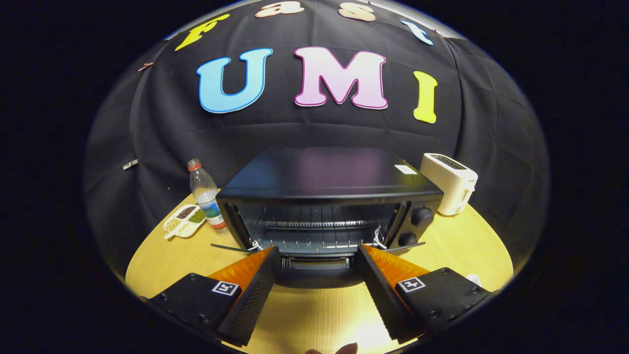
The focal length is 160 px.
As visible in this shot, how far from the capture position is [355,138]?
1.864 feet

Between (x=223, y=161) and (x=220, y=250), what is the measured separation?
400mm

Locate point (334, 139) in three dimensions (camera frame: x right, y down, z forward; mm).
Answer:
(57, -184, 562)

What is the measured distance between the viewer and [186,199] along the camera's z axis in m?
0.491

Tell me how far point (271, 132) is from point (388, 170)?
430mm

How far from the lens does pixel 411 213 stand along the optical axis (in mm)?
208

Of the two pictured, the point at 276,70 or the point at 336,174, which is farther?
the point at 276,70

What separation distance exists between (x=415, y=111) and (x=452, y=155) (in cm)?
40.6

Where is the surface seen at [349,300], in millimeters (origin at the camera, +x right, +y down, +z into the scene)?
(52, 227, 198)

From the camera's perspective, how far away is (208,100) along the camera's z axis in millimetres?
408

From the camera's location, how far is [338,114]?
0.515 m

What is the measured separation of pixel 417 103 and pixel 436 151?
0.296 meters

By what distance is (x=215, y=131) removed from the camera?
0.481 m

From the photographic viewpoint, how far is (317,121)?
1.712 ft

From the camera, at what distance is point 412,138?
0.591 meters

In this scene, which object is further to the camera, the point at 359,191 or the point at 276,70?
the point at 276,70

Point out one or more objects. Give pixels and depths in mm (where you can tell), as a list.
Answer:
- table (304, 314)
- cream toaster (449, 182): 348 mm
- clear bottle (205, 194)
- wire rack (314, 231)
- oven (324, 196): 183 mm
- white divided tray (185, 221): 361 mm

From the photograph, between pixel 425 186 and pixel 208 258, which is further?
pixel 208 258
